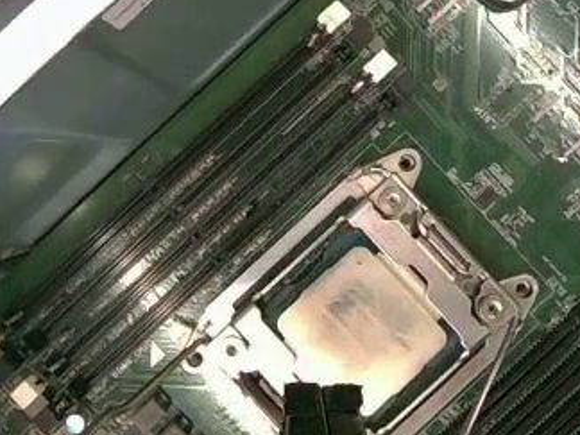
How far away does the surface at 292,140 sit from the point where this was shot?
(A) 22.8 centimetres
(B) 5.9 centimetres
(C) 11.6 centimetres
A
How far away does the surface at 455,108 sit from the point where this was shot?
(A) 10.5 centimetres
(B) 4.8 centimetres
(C) 23.0 centimetres
C
How far away does the surface at 546,169 sit from the point where this was shot?
(A) 113.8 centimetres
(B) 23.2 centimetres
(C) 39.4 centimetres
(D) 67.0 centimetres
B
How far away does the surface at 20,144 sit from the point where this was shot?
(A) 14.4 centimetres
(B) 31.2 centimetres
A
How far away does the surface at 480,401 sit from the point where this was shot?
(A) 77.3 centimetres
(B) 140.0 centimetres
(C) 23.6 centimetres
(D) 42.7 centimetres
C
How far away does the surface at 251,27 sit from the point where this was shot?
(A) 22.0 centimetres
(B) 46.2 centimetres
(C) 96.7 centimetres
A
